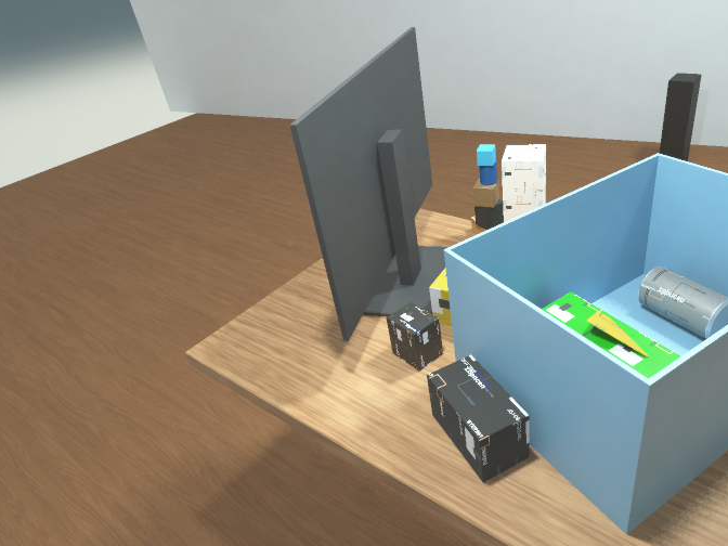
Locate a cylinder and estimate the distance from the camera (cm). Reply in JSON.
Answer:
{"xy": [489, 174], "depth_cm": 102.8}

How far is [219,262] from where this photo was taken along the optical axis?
2.774 m

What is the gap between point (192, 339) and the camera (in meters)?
2.281

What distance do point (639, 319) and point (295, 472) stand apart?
45.04 inches

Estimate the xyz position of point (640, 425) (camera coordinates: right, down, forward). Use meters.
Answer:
(0.247, 0.136, 0.477)

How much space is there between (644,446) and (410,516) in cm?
107.9

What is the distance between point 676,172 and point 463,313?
0.400m

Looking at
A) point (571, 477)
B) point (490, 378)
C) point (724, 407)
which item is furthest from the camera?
point (490, 378)

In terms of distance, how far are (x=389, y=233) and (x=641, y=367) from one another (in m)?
0.451

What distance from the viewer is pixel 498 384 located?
673 mm

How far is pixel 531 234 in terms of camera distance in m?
0.740

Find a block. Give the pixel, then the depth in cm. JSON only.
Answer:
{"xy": [490, 216], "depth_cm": 106.2}

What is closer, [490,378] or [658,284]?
[490,378]

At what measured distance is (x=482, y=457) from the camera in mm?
626

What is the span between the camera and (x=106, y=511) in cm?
165.5

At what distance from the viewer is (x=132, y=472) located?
1.758 metres

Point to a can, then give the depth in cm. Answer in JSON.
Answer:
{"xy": [686, 301], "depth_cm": 76.1}

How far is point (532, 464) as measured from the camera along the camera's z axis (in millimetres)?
658

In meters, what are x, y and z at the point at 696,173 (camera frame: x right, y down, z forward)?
(0.475, -0.142, 0.759)

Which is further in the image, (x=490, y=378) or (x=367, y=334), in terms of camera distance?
(x=367, y=334)
